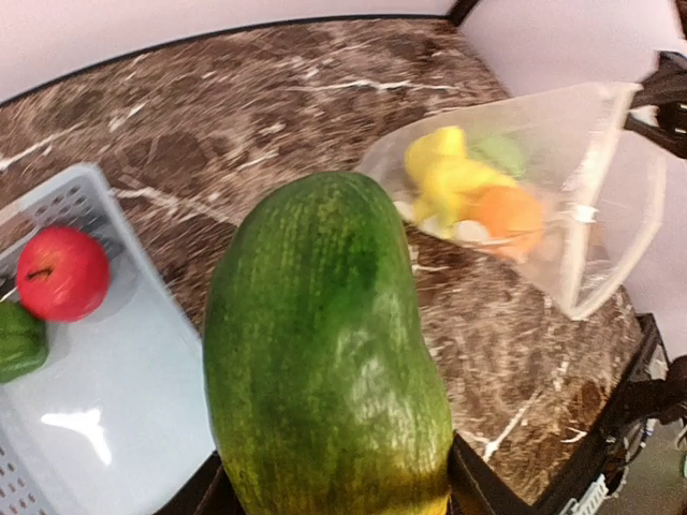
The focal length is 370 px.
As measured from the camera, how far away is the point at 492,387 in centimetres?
36.2

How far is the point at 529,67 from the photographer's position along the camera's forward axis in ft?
1.887

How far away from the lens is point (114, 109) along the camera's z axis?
32.5cm

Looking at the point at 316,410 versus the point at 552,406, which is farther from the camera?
the point at 552,406

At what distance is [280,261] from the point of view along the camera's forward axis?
6.7cm

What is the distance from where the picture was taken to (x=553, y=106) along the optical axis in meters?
0.222

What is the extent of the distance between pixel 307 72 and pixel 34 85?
13.83 inches

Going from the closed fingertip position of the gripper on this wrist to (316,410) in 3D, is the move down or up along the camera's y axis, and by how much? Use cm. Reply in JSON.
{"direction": "up", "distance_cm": 2.7}

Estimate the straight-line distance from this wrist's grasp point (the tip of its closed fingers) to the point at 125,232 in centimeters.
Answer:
19.9

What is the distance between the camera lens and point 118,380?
0.828 ft

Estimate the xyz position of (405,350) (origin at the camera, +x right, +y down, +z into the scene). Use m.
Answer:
(0.013, 0.017, 0.068)

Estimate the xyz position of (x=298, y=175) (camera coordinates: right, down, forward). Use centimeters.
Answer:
(-3.6, -8.5, 36.9)

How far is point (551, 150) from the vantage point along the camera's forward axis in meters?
0.231

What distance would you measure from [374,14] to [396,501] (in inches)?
26.16

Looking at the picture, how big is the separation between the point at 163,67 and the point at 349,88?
0.231m

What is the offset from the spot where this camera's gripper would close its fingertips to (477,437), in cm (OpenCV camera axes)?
(14.8, 13.4, 24.5)

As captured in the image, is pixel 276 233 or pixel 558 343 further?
pixel 558 343

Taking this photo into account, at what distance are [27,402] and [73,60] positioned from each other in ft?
1.249

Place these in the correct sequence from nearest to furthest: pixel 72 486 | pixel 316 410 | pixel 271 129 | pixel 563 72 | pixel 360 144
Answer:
pixel 316 410, pixel 72 486, pixel 271 129, pixel 360 144, pixel 563 72

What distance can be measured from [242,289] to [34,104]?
432mm

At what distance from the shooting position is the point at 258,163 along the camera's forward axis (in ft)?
1.176

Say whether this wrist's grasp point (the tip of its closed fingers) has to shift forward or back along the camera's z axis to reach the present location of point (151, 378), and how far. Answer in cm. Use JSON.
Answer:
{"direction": "forward", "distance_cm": 17.0}

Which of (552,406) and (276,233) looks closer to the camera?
(276,233)

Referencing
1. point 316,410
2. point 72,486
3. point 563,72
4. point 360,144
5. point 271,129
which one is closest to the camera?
point 316,410

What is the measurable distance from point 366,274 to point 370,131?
38.8cm

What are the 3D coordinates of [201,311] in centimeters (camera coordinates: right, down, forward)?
(-11.3, 4.5, 29.7)

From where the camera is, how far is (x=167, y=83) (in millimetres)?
356
